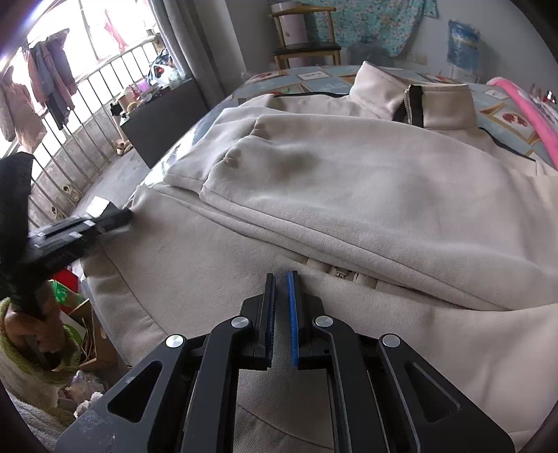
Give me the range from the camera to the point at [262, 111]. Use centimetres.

approx. 24.0 centimeters

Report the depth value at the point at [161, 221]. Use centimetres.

approx. 16.5 centimeters

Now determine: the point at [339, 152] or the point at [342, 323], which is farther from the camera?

the point at [339, 152]

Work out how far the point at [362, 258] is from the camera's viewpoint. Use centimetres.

approx. 11.2 centimeters

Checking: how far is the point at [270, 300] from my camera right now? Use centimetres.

approx. 9.7 centimeters

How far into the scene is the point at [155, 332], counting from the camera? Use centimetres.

approx. 11.1 centimeters

